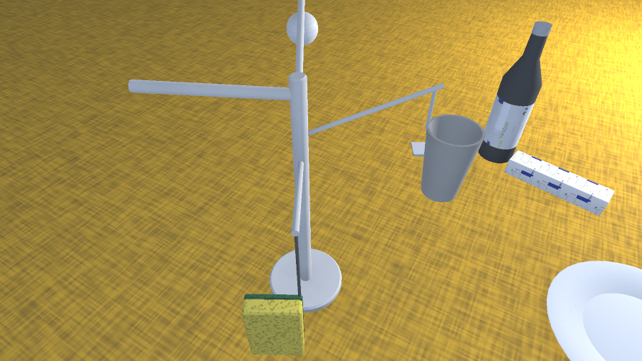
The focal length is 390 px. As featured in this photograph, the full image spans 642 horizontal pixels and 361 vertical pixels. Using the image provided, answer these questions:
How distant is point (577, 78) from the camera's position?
120.4 centimetres

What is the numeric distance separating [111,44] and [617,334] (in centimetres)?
158.6

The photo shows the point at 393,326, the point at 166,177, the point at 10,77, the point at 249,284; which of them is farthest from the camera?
the point at 10,77

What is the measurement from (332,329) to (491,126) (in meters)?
0.561

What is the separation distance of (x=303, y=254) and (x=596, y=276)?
49.4 cm

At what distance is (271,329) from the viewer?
465mm

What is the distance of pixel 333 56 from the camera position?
1314mm

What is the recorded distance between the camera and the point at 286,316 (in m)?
0.444

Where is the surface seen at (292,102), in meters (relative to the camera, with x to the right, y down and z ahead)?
(-0.031, -0.084, 0.428)

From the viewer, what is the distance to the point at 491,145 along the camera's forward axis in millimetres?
883

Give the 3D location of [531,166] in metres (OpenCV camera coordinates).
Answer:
(0.444, -0.030, 0.834)

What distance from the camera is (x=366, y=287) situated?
2.159ft

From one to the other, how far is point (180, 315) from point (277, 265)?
6.71 inches

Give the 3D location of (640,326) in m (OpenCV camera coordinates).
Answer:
(0.489, 0.224, 0.604)

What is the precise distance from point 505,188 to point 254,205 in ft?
1.736

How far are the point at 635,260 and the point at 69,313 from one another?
96.0 cm

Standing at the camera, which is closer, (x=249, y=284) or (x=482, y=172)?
(x=249, y=284)

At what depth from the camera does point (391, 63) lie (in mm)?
1276

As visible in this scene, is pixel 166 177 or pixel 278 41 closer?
pixel 166 177

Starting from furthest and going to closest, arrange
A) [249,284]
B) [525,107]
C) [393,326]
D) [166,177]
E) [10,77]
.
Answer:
[10,77]
[166,177]
[525,107]
[249,284]
[393,326]

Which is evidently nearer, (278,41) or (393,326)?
(393,326)

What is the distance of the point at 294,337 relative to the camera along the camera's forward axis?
475 mm

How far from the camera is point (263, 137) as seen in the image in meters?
0.971
